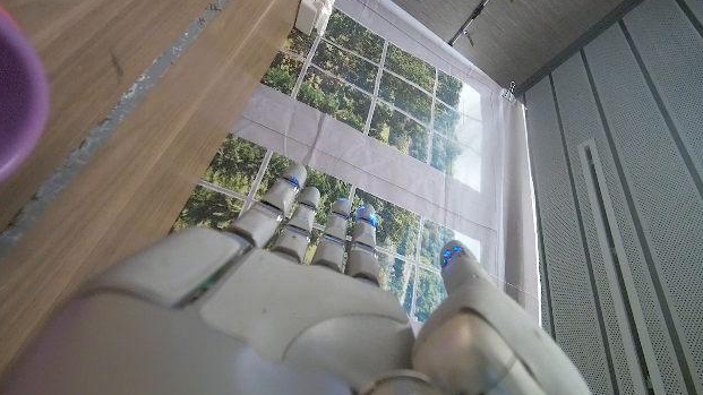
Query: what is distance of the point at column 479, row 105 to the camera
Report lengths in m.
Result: 0.900 m
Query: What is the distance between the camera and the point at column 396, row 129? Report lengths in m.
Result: 0.718 m
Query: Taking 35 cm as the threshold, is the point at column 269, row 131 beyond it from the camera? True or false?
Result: true
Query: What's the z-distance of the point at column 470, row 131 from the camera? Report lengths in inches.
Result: 32.9 in
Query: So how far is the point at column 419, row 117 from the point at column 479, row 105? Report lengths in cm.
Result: 29.0 cm
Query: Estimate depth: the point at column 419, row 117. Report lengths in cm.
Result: 77.1 cm
